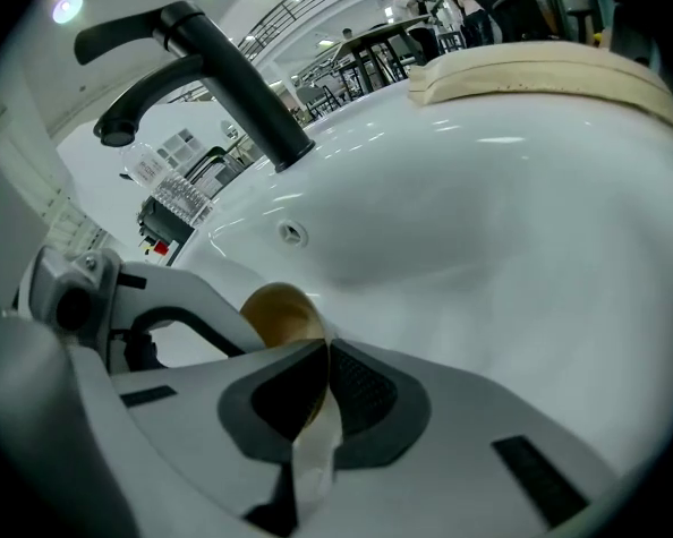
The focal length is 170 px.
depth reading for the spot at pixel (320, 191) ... 111 millimeters.
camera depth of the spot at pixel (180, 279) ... 81 millimeters.
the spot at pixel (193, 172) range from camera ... 654 millimeters.
